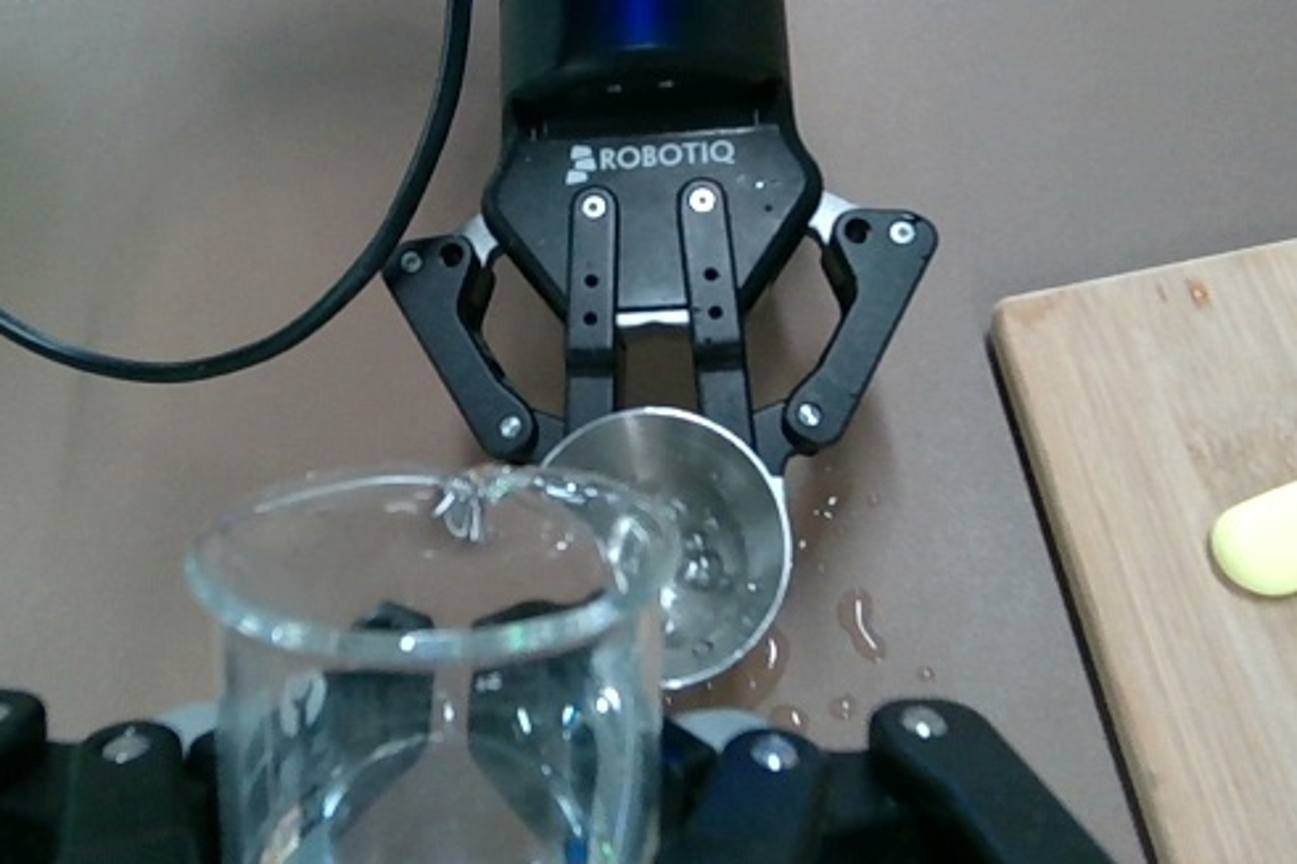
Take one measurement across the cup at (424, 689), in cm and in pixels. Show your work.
Physical span: about 5.2 cm
Opposite edges: (223, 689), (659, 689)
Apparent span = 659 - 223 = 436 px
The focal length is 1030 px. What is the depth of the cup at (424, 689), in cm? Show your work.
Depth = focal length * physical span / apparent span = 1030 * 5.2 / 436 = 12.3 cm
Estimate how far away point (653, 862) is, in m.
0.09
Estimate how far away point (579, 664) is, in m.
0.12
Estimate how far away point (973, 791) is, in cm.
9.9
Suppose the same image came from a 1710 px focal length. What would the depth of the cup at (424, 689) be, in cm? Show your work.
Depth = focal length * physical span / apparent span = 1710 * 5.2 / 436 = 20.4 cm
